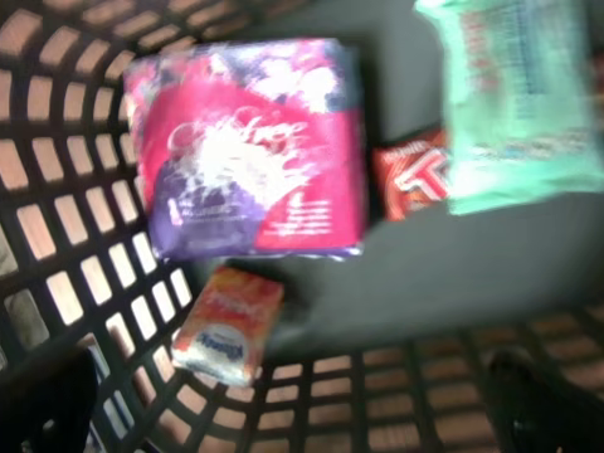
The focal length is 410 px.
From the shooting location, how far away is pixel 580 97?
0.22 metres

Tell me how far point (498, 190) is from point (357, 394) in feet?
0.48

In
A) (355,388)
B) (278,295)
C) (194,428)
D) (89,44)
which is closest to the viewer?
(89,44)

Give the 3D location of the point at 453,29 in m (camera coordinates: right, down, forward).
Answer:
(0.082, -0.106, 0.222)

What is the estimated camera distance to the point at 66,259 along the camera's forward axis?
206 mm

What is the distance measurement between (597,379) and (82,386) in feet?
0.81

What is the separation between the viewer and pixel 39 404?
0.08 meters

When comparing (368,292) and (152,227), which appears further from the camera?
(368,292)

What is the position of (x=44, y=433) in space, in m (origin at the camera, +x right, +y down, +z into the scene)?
(-0.052, 0.042, 0.080)

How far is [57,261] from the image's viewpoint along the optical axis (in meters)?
0.20

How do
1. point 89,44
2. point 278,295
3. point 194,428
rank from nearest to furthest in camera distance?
1. point 89,44
2. point 194,428
3. point 278,295

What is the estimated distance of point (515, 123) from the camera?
0.718 ft

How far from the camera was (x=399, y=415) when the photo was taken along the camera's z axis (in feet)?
0.76

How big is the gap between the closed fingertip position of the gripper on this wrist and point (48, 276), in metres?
0.16

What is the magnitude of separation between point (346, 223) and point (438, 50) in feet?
0.41

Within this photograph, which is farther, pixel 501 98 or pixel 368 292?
pixel 368 292

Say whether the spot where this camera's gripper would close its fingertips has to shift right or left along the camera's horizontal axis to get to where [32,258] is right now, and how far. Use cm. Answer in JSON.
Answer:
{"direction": "left", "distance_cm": 12.3}

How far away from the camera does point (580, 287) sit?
273mm

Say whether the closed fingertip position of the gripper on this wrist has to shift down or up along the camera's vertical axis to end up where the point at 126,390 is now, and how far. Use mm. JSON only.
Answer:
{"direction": "down", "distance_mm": 56}

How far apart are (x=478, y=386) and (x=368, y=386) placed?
0.210ft

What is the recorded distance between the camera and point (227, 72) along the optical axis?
221 millimetres

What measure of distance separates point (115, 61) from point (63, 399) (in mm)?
202

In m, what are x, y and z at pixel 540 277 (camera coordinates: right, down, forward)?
(0.158, 0.034, 0.276)

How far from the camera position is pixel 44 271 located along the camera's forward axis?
0.632 ft

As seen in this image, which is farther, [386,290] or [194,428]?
[386,290]

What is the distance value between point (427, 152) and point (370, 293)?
0.11 m

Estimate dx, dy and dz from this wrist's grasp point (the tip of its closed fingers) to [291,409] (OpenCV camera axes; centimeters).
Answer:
(-0.3, 8.2, 16.1)
